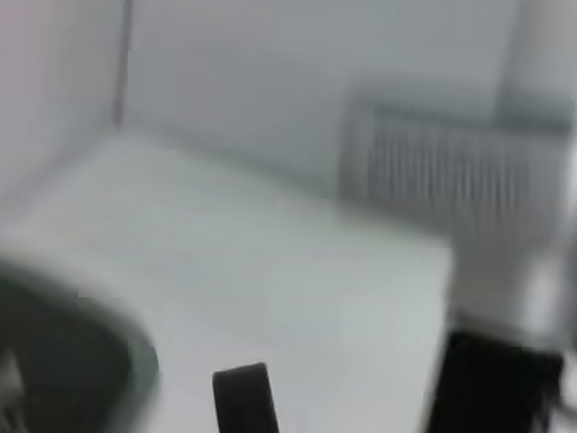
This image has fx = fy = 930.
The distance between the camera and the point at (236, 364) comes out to 62 centimetres.
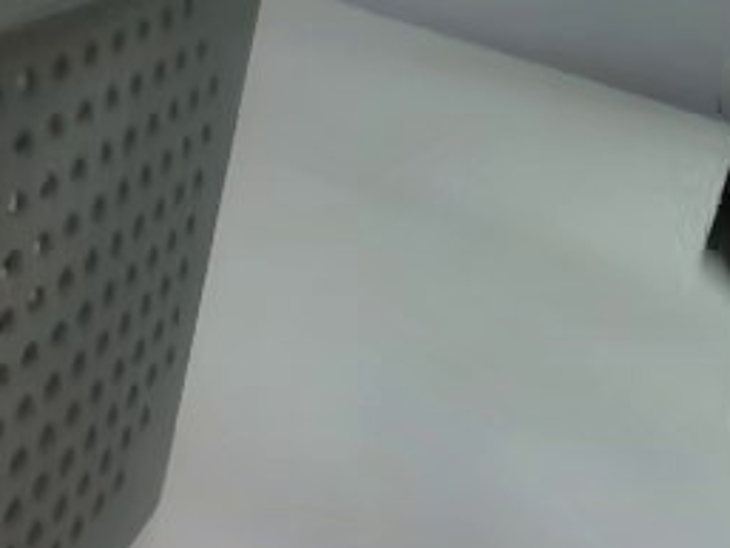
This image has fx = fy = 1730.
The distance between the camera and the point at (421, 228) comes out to 62 centimetres.
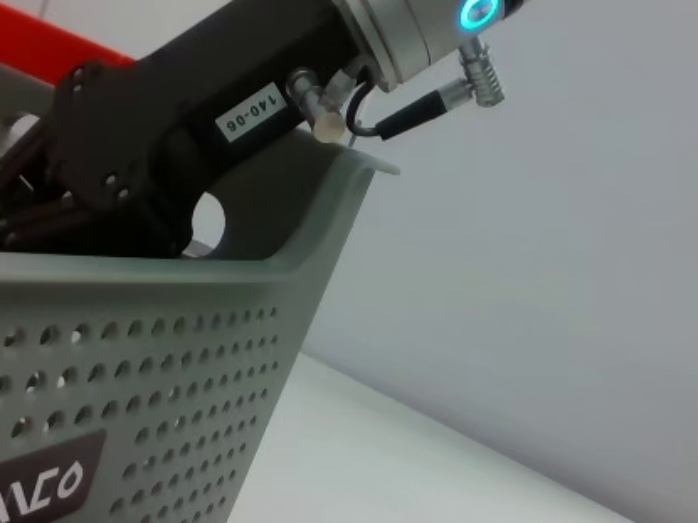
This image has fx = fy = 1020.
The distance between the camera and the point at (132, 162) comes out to 29 centimetres.
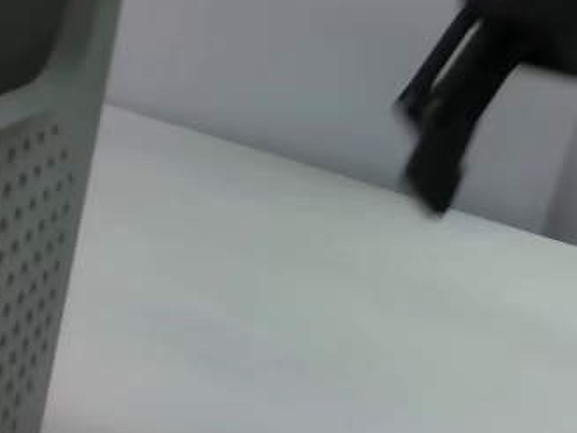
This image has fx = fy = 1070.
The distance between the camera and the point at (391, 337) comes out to 57 centimetres.
